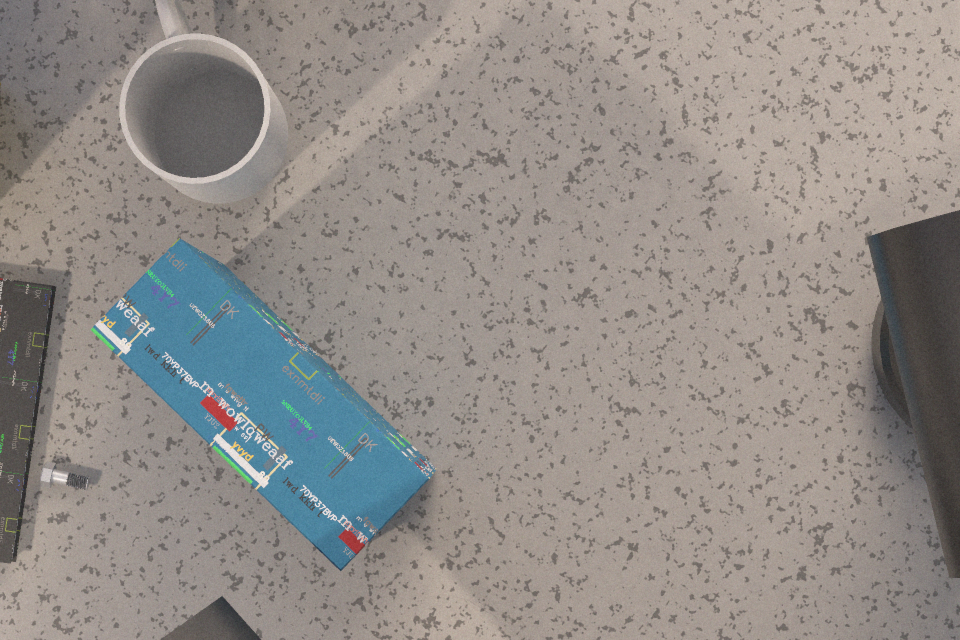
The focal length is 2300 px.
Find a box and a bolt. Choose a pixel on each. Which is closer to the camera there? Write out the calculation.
Box: pixel (264, 401), depth ≈ 108.8 cm
Bolt: pixel (62, 477), depth ≈ 127.2 cm
Comparison: 108.8 < 127.2
Closer to the camera: box
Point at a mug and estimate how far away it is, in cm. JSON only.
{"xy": [202, 114], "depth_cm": 128.7}
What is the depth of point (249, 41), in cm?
129.2
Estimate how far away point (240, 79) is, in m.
1.287
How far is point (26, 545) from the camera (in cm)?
128.1
